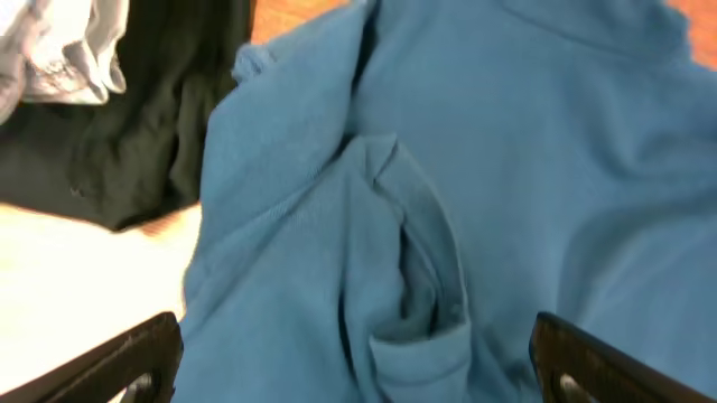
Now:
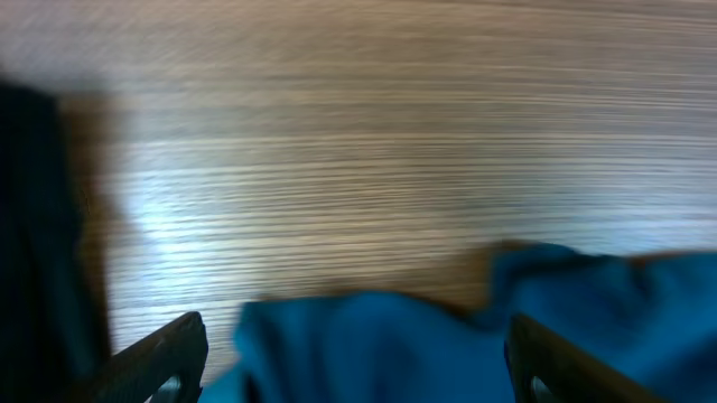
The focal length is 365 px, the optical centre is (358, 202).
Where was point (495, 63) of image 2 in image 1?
out of view
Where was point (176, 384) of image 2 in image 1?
on the gripper
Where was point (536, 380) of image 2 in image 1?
on the gripper
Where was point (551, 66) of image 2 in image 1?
out of view
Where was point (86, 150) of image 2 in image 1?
out of view
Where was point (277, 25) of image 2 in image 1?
out of view
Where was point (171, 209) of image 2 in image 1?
out of view
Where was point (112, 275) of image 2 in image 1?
out of view
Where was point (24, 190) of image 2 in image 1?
out of view
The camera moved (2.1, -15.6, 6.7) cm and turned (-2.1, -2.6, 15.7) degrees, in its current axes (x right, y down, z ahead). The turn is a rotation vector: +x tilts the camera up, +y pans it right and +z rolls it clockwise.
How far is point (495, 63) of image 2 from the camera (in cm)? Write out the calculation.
Same point in image 1: out of view, so can't triangulate
Depth: about 18.2 cm
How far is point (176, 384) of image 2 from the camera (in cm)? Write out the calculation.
Same point in image 1: it moves with the camera, so can't triangulate
Depth: about 8.2 cm
